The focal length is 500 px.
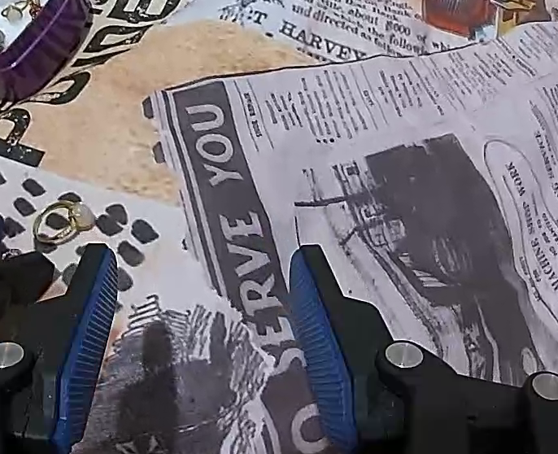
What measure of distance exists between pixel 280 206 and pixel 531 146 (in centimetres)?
14.4

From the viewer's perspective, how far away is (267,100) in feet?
0.743

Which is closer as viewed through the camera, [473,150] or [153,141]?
[153,141]

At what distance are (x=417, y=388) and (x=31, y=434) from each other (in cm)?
6.0

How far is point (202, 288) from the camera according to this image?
0.562ft

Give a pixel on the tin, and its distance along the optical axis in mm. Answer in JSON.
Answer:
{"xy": [21, 32], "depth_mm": 217}

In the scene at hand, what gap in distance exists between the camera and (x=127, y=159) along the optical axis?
196 millimetres

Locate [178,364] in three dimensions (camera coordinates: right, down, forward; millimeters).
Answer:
(-31, 45, 155)

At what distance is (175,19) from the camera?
257mm

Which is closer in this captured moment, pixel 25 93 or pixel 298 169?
pixel 298 169

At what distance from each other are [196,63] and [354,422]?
0.192m

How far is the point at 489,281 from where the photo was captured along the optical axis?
0.208 m

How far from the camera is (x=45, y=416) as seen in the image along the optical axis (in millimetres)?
68

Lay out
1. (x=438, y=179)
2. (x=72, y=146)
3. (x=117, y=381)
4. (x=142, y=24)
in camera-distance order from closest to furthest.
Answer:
(x=117, y=381) → (x=72, y=146) → (x=438, y=179) → (x=142, y=24)

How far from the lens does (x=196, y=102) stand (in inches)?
8.49

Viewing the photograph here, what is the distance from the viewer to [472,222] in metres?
0.219

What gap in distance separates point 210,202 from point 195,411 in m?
0.081

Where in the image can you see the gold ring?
(63, 222)

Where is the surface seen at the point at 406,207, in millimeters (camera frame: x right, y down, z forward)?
(57, -7, 220)
